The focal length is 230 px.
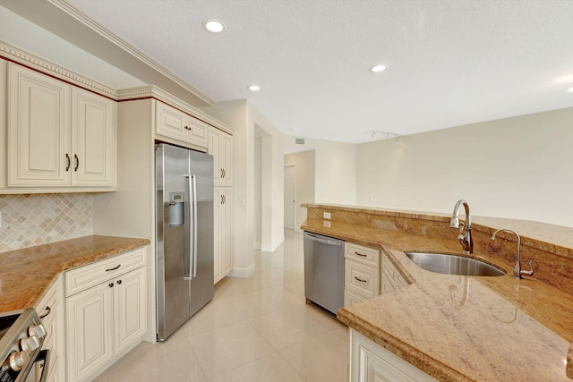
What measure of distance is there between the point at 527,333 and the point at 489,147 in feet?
17.9

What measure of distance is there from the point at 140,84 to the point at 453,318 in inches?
132

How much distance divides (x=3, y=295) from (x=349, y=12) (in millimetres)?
2634

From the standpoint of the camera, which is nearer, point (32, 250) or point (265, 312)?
point (32, 250)

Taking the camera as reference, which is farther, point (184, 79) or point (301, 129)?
point (301, 129)

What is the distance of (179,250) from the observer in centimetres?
219

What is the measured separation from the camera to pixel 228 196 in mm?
3383

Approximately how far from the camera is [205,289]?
103 inches

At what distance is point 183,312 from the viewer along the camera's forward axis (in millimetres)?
2270

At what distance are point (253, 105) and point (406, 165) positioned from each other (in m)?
4.51

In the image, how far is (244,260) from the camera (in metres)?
3.54

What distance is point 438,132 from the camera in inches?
220

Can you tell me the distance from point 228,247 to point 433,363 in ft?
9.88

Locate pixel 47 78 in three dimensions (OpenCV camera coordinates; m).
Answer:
(-1.58, -0.74, 1.54)

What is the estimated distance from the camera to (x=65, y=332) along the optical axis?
4.64 feet

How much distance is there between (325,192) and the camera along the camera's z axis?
6.81m

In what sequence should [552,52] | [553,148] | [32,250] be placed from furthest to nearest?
[553,148], [552,52], [32,250]

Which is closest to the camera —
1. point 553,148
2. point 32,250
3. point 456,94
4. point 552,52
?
point 32,250

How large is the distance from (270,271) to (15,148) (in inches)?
126

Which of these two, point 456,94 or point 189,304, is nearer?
point 189,304

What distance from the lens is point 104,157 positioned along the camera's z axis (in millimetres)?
1938

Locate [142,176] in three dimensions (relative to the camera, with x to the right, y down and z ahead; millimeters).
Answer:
(-1229, -122, 1998)

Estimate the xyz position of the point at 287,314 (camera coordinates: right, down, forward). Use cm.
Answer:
(1, 134, 254)
